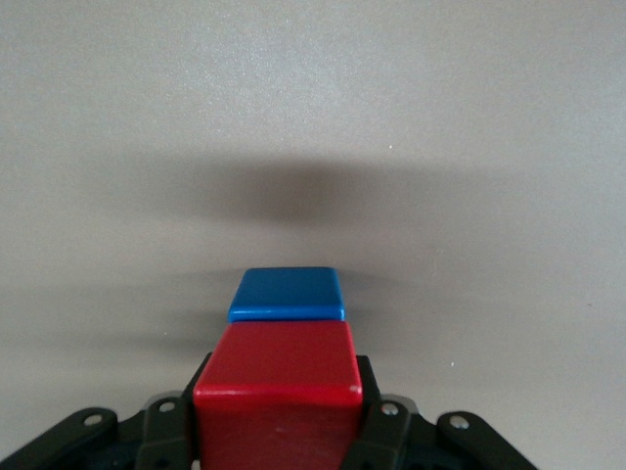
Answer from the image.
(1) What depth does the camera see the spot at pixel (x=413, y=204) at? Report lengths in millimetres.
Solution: 197 mm.
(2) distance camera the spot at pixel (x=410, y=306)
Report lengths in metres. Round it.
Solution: 0.21 m.
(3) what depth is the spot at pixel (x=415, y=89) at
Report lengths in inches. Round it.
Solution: 7 in.
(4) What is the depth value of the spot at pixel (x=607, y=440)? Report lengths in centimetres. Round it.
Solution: 24 cm.
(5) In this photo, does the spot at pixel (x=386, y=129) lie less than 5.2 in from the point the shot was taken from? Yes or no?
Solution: No.
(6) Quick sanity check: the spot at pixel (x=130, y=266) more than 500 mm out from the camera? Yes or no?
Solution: No.
